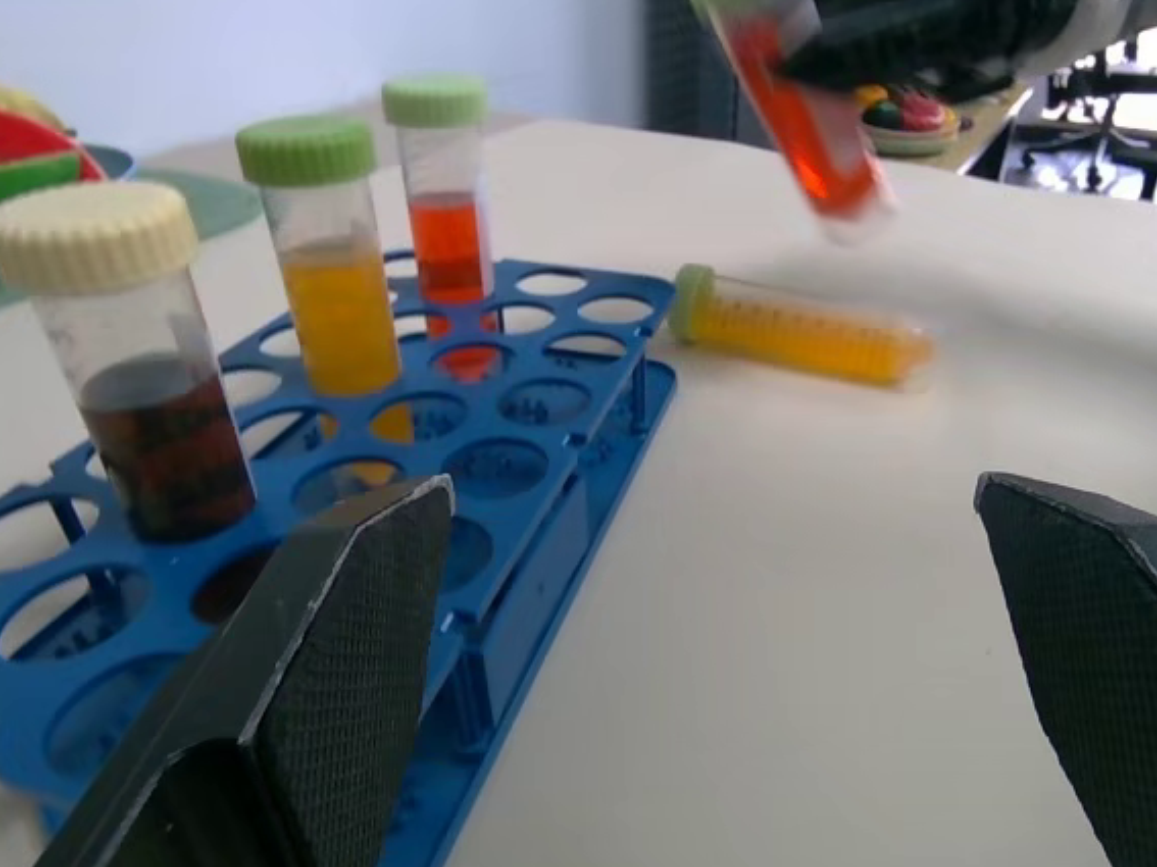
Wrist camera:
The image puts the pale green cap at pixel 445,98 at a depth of 26 cm.
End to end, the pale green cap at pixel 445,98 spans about 3 cm.
